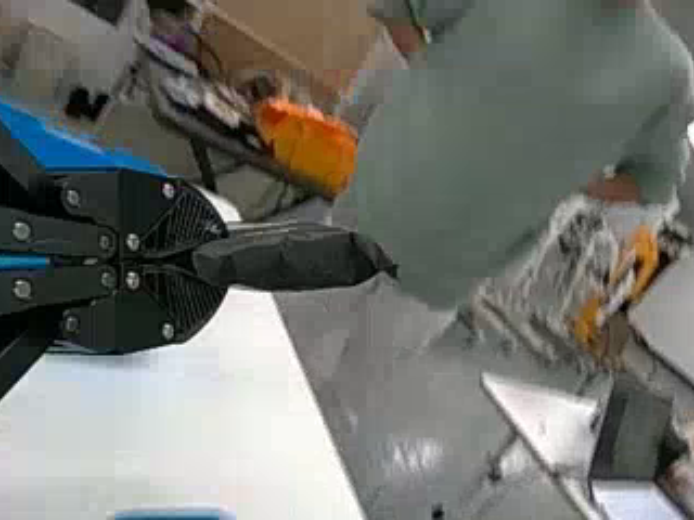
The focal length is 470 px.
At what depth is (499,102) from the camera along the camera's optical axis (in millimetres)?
825

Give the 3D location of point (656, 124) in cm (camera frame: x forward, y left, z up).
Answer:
(84.0, -57.8, 25.4)

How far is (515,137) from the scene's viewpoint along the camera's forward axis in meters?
0.831

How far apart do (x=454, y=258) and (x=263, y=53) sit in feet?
10.516

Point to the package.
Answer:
(298, 258)

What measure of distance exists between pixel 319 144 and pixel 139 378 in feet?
3.890

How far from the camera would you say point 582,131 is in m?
0.823

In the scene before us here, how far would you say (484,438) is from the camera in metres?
2.425

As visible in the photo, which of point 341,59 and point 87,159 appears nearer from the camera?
point 87,159

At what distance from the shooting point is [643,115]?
82.2cm

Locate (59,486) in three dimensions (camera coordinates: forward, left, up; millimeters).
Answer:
(341, 201, -159)

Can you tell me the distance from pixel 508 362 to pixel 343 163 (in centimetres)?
260.4

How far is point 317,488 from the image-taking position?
46.8 cm

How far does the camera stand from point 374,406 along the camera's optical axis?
211.7 centimetres

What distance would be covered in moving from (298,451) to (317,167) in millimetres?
1204

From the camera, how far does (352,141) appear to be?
1604 millimetres

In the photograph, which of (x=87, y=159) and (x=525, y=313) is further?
(x=525, y=313)
